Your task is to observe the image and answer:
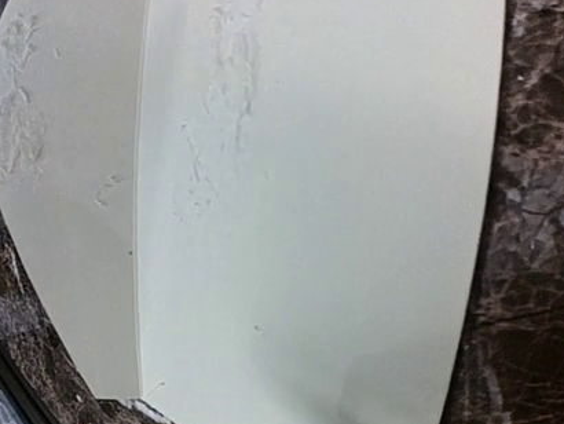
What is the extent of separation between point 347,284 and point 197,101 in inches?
2.55

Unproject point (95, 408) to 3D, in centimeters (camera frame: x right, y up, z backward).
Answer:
(-9.0, -9.1, -19.8)

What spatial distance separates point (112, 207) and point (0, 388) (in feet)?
0.927

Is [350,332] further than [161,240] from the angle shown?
No

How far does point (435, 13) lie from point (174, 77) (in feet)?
0.257

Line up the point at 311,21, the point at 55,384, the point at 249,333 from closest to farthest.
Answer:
the point at 311,21, the point at 249,333, the point at 55,384

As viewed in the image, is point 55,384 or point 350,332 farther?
point 55,384

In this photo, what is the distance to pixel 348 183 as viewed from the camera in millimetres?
99

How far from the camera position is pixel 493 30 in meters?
0.075

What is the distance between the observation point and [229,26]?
0.382 ft

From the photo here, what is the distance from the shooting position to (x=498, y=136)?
78 mm

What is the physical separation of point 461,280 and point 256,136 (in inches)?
2.31

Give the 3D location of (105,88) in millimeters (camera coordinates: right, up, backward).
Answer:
(-63, 45, -158)

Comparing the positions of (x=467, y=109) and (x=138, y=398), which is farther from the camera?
(x=138, y=398)

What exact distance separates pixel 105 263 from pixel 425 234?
0.412ft

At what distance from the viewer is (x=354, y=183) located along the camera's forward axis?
9.8 cm

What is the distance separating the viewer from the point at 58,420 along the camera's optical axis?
239 mm

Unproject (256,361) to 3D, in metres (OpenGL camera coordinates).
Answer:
(-0.007, -0.040, -0.122)

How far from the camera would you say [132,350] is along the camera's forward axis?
16.5cm

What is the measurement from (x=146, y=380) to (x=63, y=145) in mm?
102

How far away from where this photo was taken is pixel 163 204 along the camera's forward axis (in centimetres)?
14.1

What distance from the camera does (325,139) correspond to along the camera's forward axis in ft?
0.333

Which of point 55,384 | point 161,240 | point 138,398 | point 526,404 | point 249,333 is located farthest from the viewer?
point 55,384
